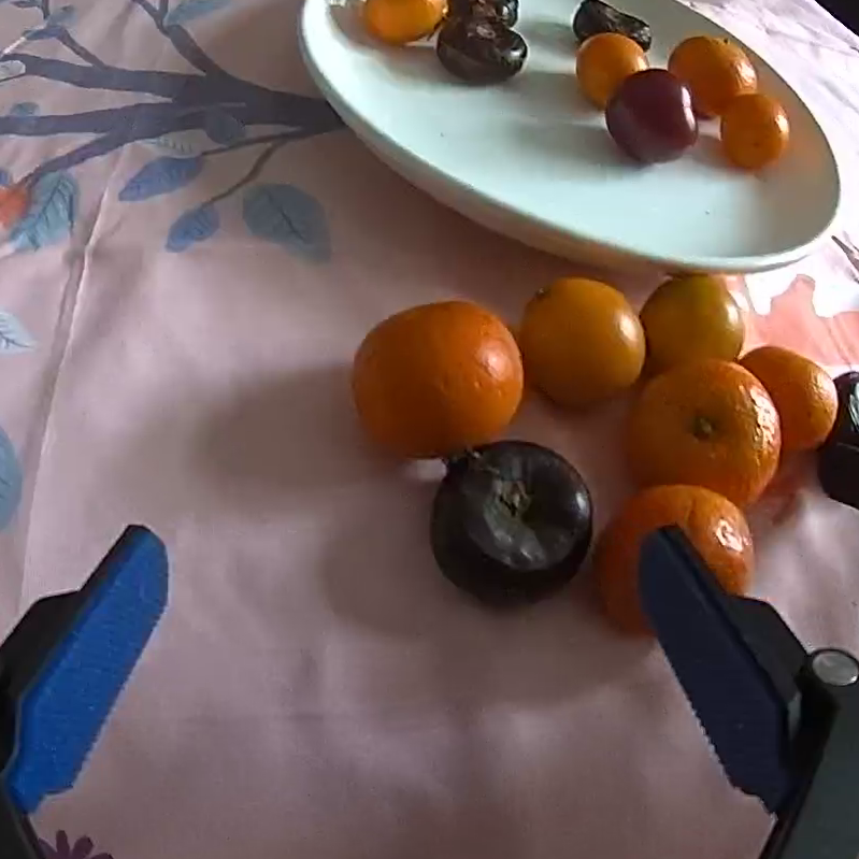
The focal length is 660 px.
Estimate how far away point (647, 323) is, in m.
0.19
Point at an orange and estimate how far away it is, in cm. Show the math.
Position in the image: (439, 378)
Edges: (353, 392), (522, 368)
Apparent span = sqrt((522 - 353)^2 + (392 - 368)^2) = 171 px
Physical span ≈ 4.3 cm
Distance from the camera = focal length * physical span / apparent span = 660 * 4.3 / 171 = 16.6 cm
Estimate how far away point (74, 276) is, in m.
0.20
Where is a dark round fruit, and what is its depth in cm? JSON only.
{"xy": [510, 514], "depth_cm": 15.2}
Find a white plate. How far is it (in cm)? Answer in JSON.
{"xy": [516, 155], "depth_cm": 25.2}
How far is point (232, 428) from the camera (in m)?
0.17
